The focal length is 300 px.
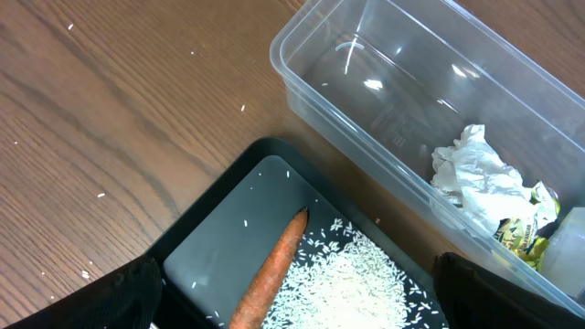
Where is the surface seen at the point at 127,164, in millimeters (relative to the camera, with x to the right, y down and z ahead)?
(-170, 0, 301)

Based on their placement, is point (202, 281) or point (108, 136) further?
point (108, 136)

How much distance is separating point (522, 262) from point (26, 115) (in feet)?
1.516

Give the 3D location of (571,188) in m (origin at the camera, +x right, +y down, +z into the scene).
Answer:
(0.272, 0.023, 0.288)

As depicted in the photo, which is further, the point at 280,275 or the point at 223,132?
the point at 223,132

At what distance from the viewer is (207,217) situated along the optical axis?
0.292 m

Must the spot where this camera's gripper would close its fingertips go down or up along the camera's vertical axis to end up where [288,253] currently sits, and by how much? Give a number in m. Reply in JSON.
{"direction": "down", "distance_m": 0.048}

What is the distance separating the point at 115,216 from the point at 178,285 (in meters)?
0.094

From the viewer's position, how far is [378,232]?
29.1 centimetres

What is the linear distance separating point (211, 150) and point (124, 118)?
97mm

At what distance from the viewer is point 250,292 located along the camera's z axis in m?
0.265

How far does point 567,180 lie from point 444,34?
19.1 centimetres

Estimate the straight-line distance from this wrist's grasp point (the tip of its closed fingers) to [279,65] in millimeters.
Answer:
161

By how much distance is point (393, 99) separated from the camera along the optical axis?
31.7 centimetres

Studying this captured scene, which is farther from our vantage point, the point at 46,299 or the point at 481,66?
the point at 46,299

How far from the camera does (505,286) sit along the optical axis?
70 millimetres

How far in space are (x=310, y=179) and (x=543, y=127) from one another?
0.212m

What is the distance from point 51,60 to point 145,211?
193mm

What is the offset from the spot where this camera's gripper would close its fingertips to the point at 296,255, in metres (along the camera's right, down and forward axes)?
(0.003, 0.054, 0.194)

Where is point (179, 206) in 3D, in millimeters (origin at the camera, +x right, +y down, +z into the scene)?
(-115, 41, 297)

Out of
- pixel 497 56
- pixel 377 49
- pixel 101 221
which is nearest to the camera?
pixel 497 56

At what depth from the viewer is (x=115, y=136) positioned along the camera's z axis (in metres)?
0.304

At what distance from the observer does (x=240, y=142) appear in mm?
308

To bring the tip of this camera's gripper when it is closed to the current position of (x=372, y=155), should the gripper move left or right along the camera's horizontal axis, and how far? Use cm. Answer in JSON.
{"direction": "right", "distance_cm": 6.2}

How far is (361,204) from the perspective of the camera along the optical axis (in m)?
0.302

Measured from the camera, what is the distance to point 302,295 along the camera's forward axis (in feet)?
0.933

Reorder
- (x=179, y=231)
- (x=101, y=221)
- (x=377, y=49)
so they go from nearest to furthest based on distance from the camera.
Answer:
(x=179, y=231) → (x=101, y=221) → (x=377, y=49)
